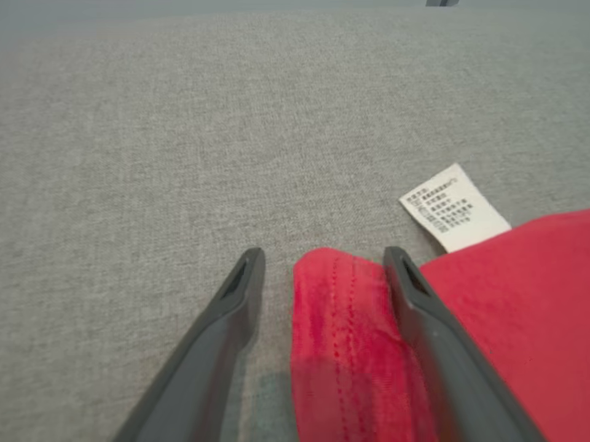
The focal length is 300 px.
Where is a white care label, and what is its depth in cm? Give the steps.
Position in the image: (455, 207)
Opposite edges: (427, 181), (479, 242)
Apparent size = sqrt((479 - 427)^2 + (242 - 181)^2) = 80 px
Real size: about 3.0 cm
Depth = focal length * real size / apparent size = 300 * 3.0 / 80 = 11.2 cm
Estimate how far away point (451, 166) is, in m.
0.130
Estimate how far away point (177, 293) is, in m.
0.093
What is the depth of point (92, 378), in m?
0.079
